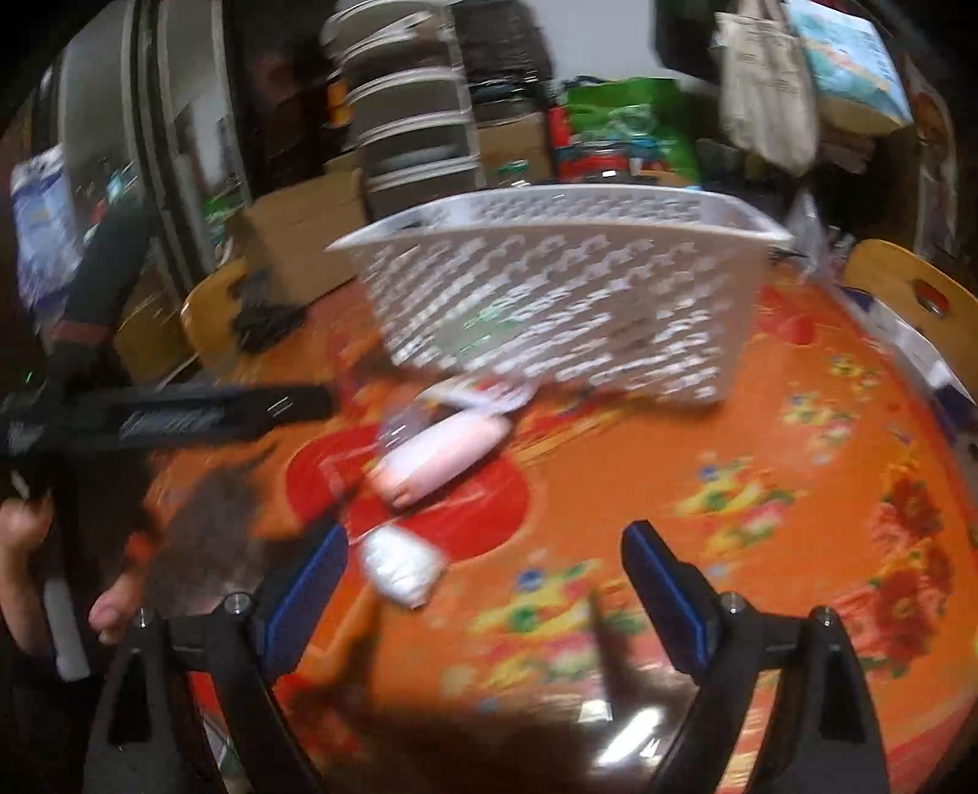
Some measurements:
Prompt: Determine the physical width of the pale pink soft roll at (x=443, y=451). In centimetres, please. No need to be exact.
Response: 3cm

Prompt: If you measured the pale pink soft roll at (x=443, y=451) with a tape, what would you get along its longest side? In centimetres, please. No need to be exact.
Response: 8cm

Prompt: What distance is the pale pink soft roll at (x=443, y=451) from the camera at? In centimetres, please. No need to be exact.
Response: 20cm

